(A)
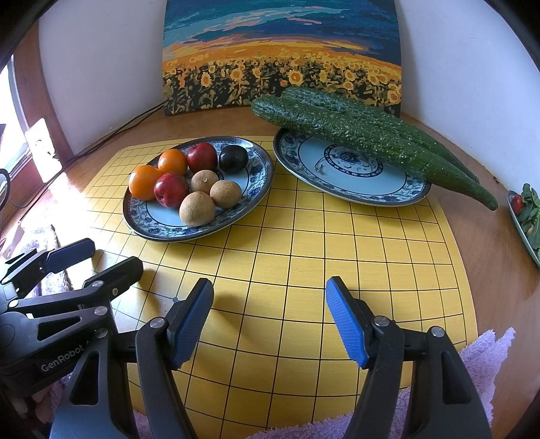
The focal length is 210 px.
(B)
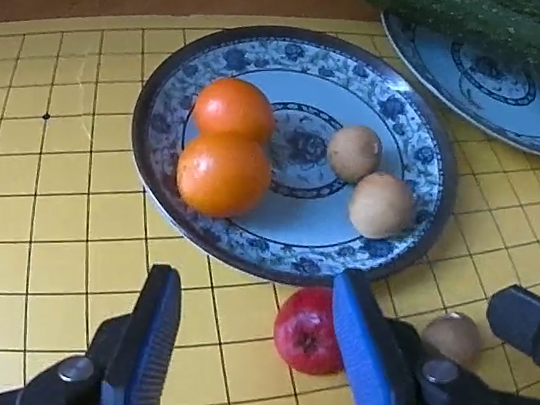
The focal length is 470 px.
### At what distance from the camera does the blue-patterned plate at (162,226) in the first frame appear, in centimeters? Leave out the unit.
15.4

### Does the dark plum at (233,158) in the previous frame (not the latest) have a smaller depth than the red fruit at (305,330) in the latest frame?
no

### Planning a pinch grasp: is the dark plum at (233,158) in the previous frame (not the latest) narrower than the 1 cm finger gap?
no

